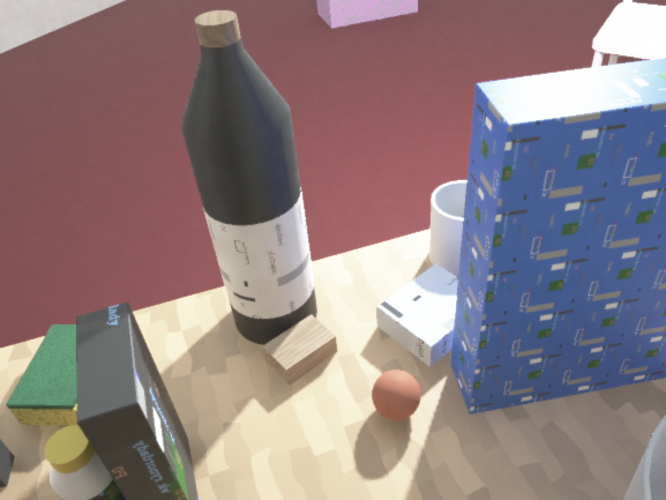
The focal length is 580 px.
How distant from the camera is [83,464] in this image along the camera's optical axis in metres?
0.413

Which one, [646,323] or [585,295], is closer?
[585,295]

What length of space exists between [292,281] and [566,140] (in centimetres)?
28.7

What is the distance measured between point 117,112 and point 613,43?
2.094 metres

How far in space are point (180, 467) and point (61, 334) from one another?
0.754 ft

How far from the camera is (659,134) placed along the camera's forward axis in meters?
0.346

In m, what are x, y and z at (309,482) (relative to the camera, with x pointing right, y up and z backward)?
(-0.019, -0.190, -0.479)

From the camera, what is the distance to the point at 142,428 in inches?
14.00

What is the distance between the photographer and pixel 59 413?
52.4cm

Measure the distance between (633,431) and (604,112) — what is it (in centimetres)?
29.8

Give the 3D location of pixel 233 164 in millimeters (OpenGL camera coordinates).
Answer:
(-76, 66, -450)

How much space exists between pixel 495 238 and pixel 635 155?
97mm

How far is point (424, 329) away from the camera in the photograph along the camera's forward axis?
551mm

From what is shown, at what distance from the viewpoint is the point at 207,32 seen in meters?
0.414

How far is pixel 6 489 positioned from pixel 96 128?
93.93 inches

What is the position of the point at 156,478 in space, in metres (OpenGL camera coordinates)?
(-0.117, -0.151, -0.391)

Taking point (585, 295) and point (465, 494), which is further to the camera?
point (465, 494)

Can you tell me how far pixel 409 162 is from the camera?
88.04 inches

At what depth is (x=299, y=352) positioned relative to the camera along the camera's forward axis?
0.551m

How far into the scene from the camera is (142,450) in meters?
0.368
